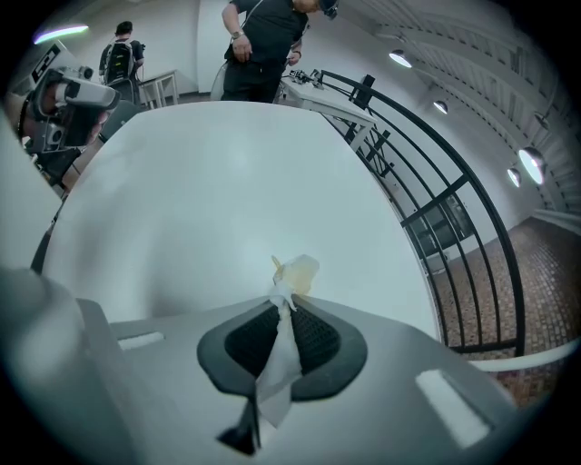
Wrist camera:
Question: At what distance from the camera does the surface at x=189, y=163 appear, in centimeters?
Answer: 15.2 cm.

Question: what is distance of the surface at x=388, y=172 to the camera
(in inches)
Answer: 148.2 in.

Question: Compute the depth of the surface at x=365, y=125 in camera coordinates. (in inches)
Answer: 27.9 in.

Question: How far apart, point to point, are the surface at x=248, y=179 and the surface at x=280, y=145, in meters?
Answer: 0.098 m.

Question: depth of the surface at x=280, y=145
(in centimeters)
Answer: 20.8 cm.

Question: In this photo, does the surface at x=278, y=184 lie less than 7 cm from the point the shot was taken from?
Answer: No.

